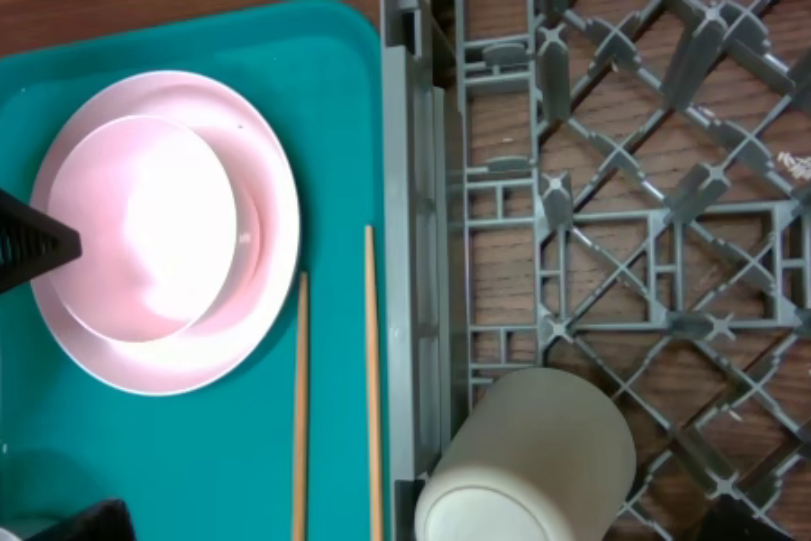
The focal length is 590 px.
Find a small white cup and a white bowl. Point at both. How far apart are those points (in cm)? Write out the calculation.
Small white cup: pixel (525, 493), depth: about 18.1 cm
White bowl: pixel (157, 224), depth: about 34.9 cm
Difference in the image plane: about 21.7 cm
Depth difference = 34.9 - 18.1 = 16.8 cm
Total distance = sqrt(difference in the image plane^2 + depth difference^2) = sqrt(21.7^2 + 16.8^2) = 27.4 cm
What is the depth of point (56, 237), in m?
0.305
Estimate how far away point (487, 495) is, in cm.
18.6
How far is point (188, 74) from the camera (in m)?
0.320
